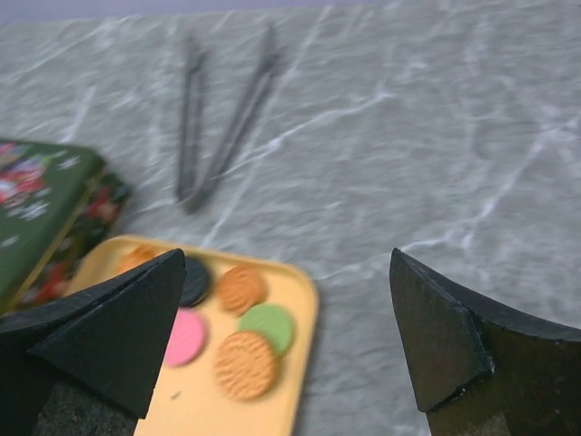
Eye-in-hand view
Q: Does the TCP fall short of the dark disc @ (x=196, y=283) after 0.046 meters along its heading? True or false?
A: True.
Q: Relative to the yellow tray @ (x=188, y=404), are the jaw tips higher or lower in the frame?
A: Higher.
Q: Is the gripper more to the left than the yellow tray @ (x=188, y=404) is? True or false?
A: False.
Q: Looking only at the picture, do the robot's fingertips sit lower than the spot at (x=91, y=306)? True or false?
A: False.
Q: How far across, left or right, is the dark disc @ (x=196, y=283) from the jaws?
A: Left: 8.0 centimeters.
